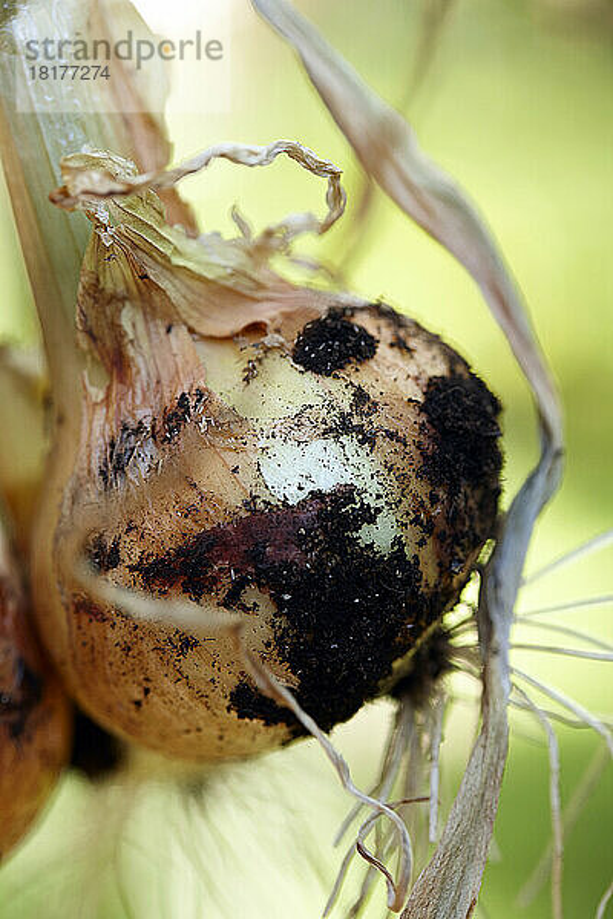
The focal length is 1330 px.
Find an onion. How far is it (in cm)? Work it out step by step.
Location: (250, 484)
Endpoints: (117, 158), (291, 737)
Size in pixels = √((291 − 117)² + (737 − 158)²) = 605 px
Physical size ≈ 9.0 cm
Depth = focal length × physical size / size in pixels = 1330 × 9.0 / 605 = 19.8 cm
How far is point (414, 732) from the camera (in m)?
0.227
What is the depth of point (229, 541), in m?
0.191
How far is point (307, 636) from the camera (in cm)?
19.3
